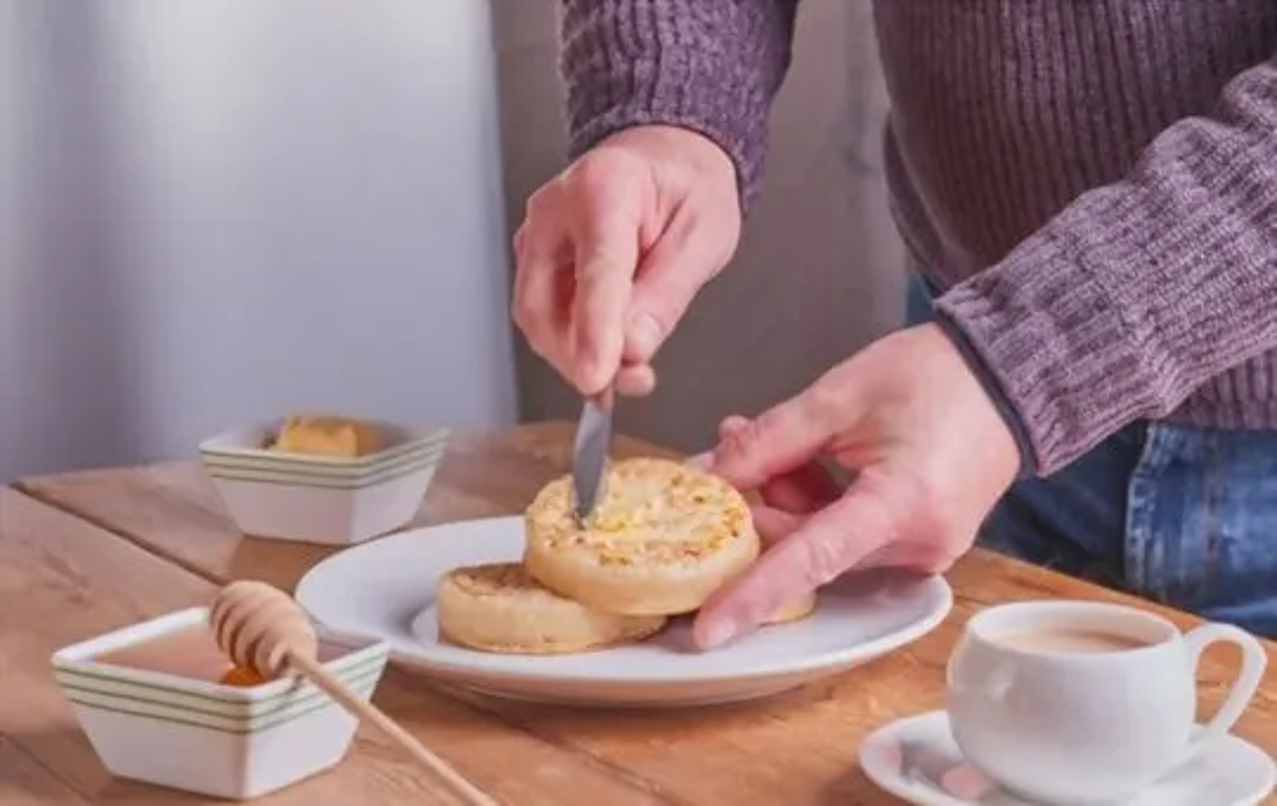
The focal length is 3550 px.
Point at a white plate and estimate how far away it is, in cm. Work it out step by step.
Pixel: (625, 670)
Endpoints: (299, 599), (932, 627)
Apparent size = √((932 − 299)² + (627 − 599)²) = 634 px
Physical size ≈ 25.4 cm
Depth = focal length × physical size ÷ apparent size = 3550 × 25.4 ÷ 634 = 142.2 cm
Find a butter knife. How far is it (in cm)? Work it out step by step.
Pixel: (592, 452)
Endpoints: (582, 523), (604, 391)
Apparent size = √((604 − 582)² + (523 − 391)²) = 134 px
Physical size ≈ 5.6 cm
Depth = focal length × physical size ÷ apparent size = 3550 × 5.6 ÷ 134 = 148.4 cm
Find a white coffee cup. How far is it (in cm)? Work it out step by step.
Pixel: (1086, 698)
Endpoints: (949, 705), (1256, 686)
Apparent size = √((1256 − 949)² + (705 − 686)²) = 308 px
Physical size ≈ 10.8 cm
Depth = focal length × physical size ÷ apparent size = 3550 × 10.8 ÷ 308 = 124.5 cm
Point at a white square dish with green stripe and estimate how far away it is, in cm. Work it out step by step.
Pixel: (211, 715)
Endpoints: (72, 705), (355, 724)
Apparent size = √((355 − 72)² + (724 − 705)²) = 284 px
Physical size ≈ 10.3 cm
Depth = focal length × physical size ÷ apparent size = 3550 × 10.3 ÷ 284 = 128.8 cm
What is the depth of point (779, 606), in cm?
139.6
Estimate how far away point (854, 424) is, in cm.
145.2
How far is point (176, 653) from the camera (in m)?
1.343
